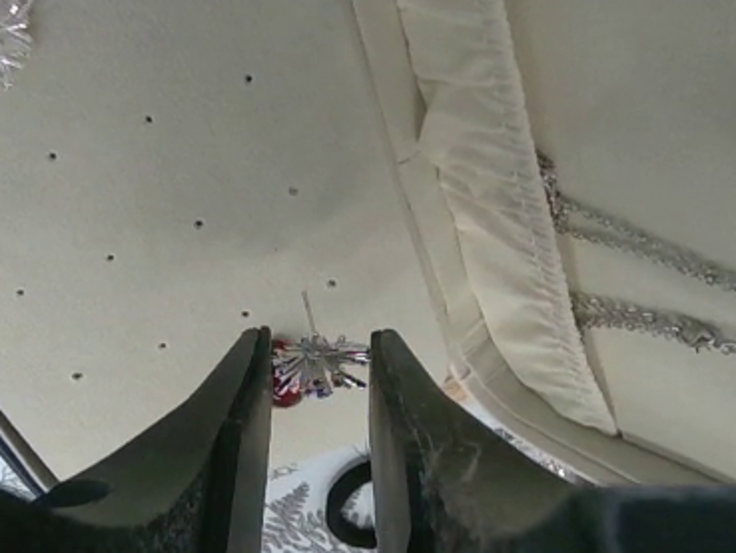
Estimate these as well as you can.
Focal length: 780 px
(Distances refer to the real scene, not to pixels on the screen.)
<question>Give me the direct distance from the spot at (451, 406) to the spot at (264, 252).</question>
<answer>0.077 m</answer>
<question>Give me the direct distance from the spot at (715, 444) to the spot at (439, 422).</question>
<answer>0.090 m</answer>
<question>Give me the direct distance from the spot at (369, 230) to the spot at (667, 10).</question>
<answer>0.079 m</answer>
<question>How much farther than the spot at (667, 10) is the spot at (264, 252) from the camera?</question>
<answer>0.059 m</answer>
